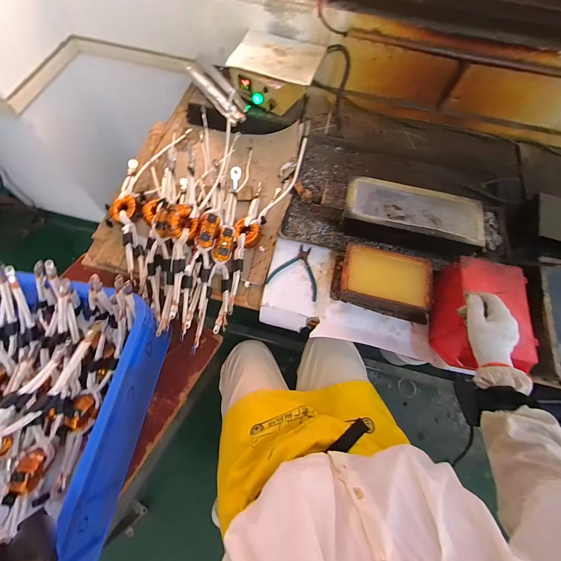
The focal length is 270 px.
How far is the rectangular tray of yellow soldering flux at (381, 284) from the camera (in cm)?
65.1
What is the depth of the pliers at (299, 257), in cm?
69.5
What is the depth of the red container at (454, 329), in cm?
60.2
